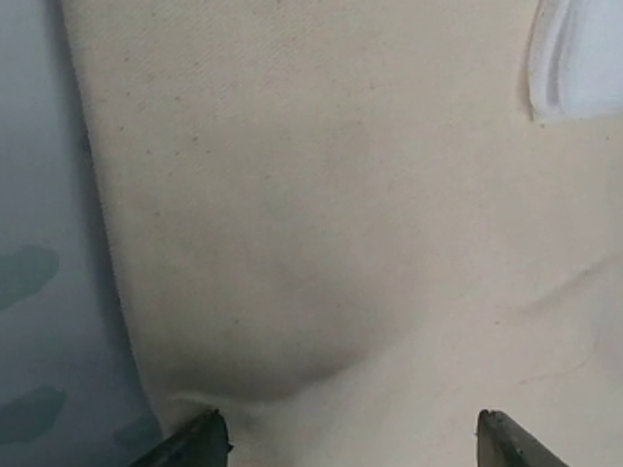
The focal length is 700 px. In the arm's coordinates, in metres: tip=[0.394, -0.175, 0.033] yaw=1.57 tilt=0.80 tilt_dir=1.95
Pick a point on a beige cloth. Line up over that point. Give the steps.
Beige cloth: pixel (365, 257)
Going straight down, the gripper lands at: (293, 376)
Error right in the picture ≈ 0.022 m
Error up in the picture ≈ 0.023 m
Picture right, in the arm's axes = (cos(yaw), sin(yaw)) = (cos(1.57), sin(1.57)) = (0.001, 1.000)
Picture up, in the arm's axes = (-sin(yaw), cos(yaw)) = (-1.000, 0.001)
Move = error right · picture right + error up · picture up = 0.022 · (0.001, 1.000) + 0.023 · (-1.000, 0.001) = (-0.023, 0.022) m
Target = tip + move = (0.394, -0.175) + (-0.023, 0.022) = (0.371, -0.153) m
Length of the move = √((-0.023)² + 0.022²) = 0.032 m
Already lined up (within 0.02 m)? 0.032 ≥ 0.02, so no
